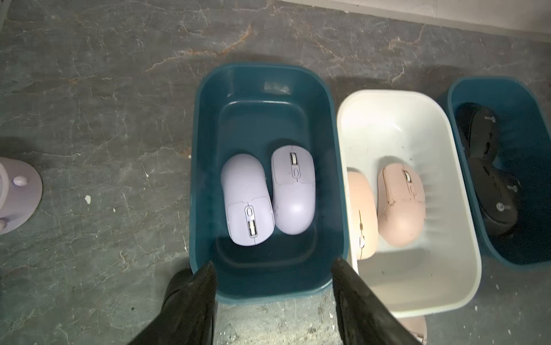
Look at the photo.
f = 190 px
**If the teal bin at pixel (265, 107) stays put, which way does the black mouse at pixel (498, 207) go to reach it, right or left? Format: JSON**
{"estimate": "left"}

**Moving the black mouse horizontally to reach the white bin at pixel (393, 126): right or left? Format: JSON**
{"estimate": "left"}

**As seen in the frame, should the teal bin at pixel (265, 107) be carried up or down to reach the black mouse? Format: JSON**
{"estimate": "down"}

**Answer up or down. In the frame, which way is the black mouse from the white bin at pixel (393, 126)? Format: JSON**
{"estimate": "down"}

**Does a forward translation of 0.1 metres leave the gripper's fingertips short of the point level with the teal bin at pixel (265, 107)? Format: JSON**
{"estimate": true}

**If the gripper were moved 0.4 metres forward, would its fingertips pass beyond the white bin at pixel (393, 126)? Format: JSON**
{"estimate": true}

